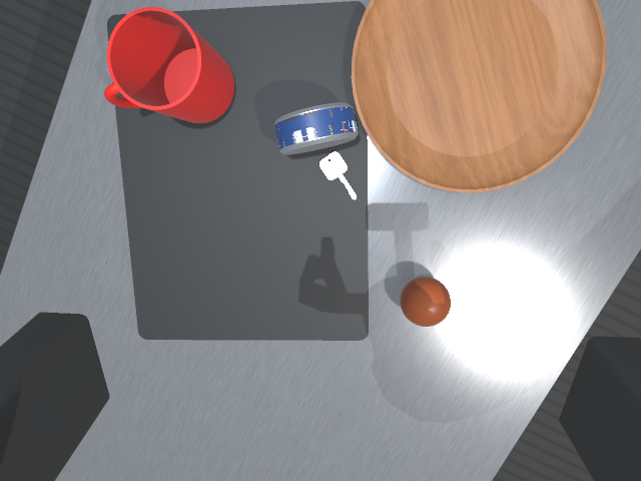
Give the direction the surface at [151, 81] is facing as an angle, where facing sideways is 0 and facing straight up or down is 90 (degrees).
1°.

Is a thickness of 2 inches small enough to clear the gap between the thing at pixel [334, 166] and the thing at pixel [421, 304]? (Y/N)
Y.

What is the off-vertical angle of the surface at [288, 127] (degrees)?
56°.

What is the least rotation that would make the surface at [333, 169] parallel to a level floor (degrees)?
0°.

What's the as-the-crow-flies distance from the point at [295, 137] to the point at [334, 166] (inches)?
4 inches.

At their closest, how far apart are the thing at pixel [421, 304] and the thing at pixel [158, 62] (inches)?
11 inches.

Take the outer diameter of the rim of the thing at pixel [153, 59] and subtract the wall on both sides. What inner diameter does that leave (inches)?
3 inches.

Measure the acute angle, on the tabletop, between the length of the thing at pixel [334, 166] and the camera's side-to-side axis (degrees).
56°.

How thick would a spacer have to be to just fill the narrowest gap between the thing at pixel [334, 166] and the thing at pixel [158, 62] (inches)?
5 inches.

